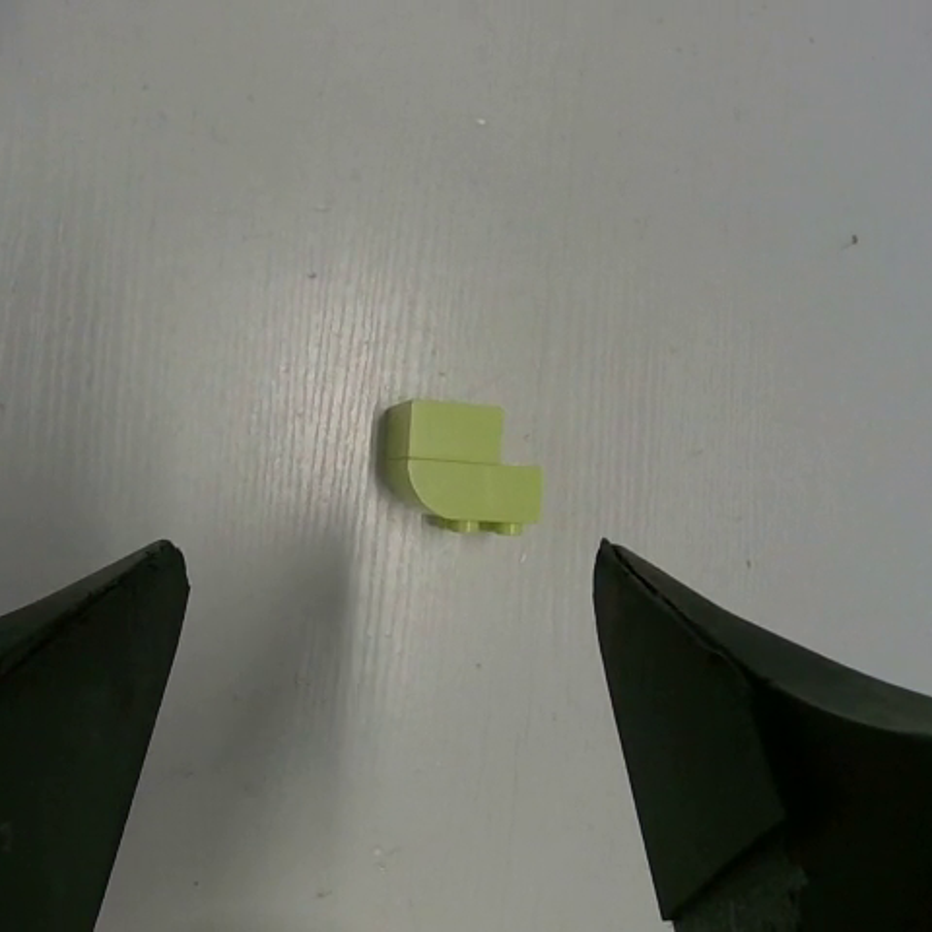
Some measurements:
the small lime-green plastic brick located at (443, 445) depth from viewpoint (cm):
25
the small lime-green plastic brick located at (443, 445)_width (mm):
52
